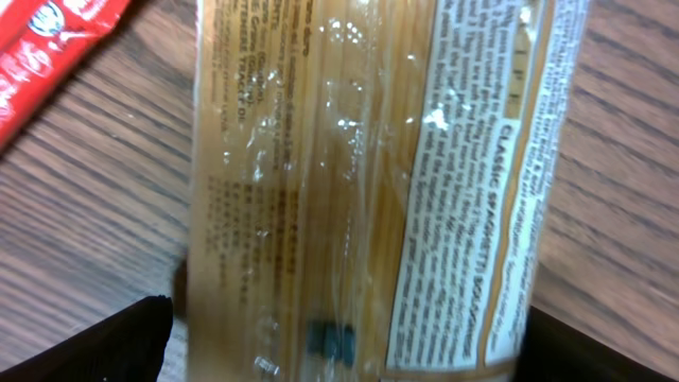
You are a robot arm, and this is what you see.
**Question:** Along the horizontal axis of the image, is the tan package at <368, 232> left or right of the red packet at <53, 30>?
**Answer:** right

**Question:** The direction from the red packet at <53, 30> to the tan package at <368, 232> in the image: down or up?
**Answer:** down

